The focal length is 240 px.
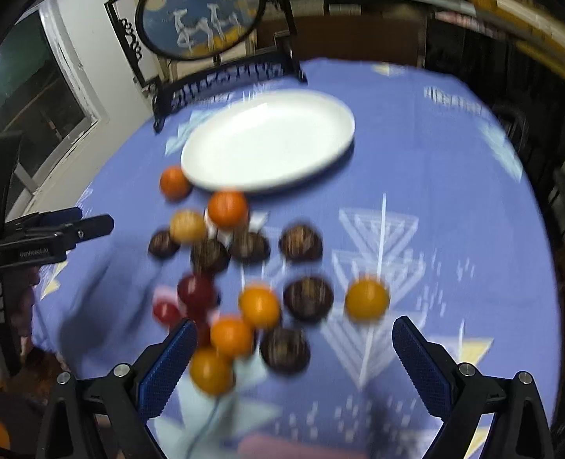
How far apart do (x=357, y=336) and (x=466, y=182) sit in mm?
241

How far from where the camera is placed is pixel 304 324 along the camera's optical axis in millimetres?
191

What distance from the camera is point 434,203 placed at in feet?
0.77

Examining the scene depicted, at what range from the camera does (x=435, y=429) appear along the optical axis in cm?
10.9

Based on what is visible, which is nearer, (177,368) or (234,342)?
(177,368)

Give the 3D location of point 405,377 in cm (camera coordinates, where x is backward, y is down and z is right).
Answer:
(-14.5, 11.5, 9.6)

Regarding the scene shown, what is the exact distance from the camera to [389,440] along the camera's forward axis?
115 millimetres

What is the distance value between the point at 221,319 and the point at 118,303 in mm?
169

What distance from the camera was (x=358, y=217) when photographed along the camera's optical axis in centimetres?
24.5

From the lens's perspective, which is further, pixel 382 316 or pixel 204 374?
pixel 382 316

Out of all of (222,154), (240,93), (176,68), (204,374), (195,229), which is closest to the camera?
(204,374)

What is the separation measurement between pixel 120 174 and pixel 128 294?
0.32 meters

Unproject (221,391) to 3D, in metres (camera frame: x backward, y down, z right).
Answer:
(-0.150, 0.122, -0.049)

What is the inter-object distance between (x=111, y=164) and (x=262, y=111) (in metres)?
0.40

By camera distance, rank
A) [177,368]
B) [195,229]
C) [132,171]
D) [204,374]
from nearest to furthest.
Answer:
[177,368], [204,374], [195,229], [132,171]

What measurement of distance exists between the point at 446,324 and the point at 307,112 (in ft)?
1.20

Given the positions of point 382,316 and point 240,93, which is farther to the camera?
point 240,93

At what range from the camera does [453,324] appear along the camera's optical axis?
0.16 metres

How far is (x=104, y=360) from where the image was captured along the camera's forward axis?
194 millimetres

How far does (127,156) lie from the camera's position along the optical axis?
475 mm

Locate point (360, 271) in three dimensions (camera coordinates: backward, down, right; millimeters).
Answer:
(-210, 38, 71)

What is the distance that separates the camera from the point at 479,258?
0.607 feet

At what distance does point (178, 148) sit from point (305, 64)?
461 millimetres
